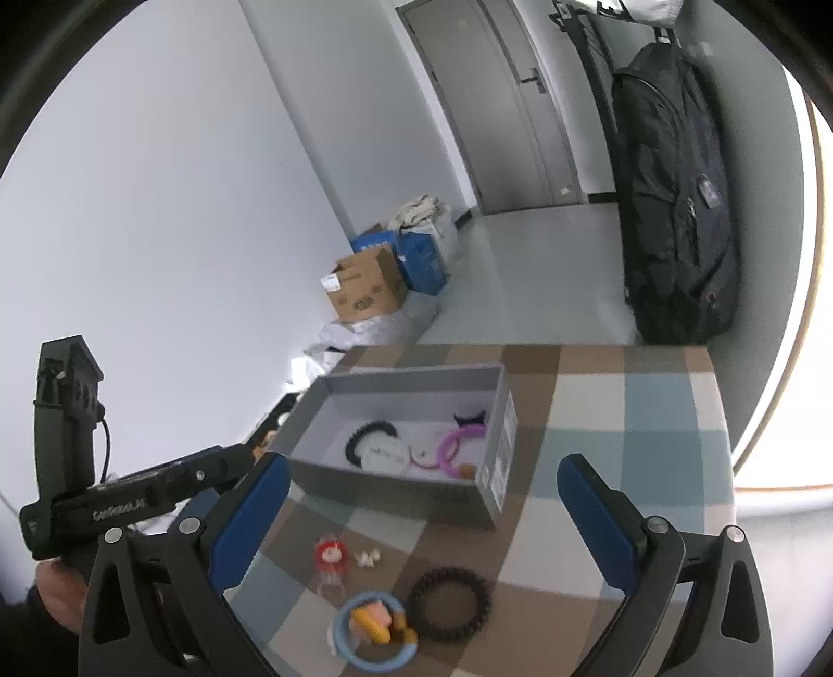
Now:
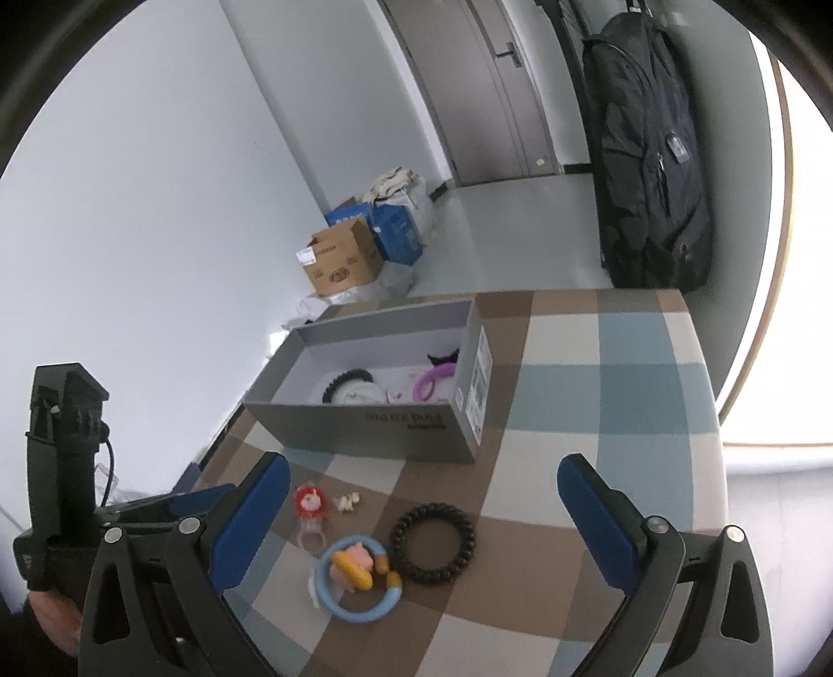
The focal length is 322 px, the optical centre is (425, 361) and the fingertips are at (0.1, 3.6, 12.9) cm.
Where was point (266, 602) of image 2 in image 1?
[283, 643]
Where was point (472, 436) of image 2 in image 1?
[494, 506]
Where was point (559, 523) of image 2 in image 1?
[572, 591]
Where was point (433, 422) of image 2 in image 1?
[458, 497]
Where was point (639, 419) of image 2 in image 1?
[658, 489]
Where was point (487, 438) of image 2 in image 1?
[509, 505]
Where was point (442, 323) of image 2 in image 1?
[469, 385]
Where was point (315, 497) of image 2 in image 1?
[337, 551]
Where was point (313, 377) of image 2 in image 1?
[336, 425]
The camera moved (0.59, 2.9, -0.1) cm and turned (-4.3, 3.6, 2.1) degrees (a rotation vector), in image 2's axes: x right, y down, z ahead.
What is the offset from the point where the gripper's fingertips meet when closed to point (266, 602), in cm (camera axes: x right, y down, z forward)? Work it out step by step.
Match in image 1: (283, 643)
Lens distortion: too large to triangulate
Depth ≈ 15.8 cm
Right of the camera ≈ -11.2 cm
Down from the camera ≈ 17.0 cm
From the fingertips = (right, down, depth) − fingertips = (-11.2, 17.0, 15.8) − (0.1, 3.6, 12.9) = (-11.3, 13.4, 2.9) cm
Would closing now pinch that exact spot? no
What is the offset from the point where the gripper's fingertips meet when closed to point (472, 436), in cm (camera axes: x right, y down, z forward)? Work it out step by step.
Match in image 1: (494, 506)
Lens distortion: too large to triangulate
Depth ≈ 19.7 cm
Right of the camera = (x − centre x) × depth / focal length = (472 − 425) × 19.7 / 322 = 2.9 cm
Down from the camera = (y − centre y) × depth / focal length = (436 − 361) × 19.7 / 322 = 4.6 cm
From the fingertips = (right, down, depth) − fingertips = (2.9, 4.6, 19.7) − (0.1, 3.6, 12.9) = (2.8, 1.0, 6.8) cm
Would closing now pinch that exact spot? no
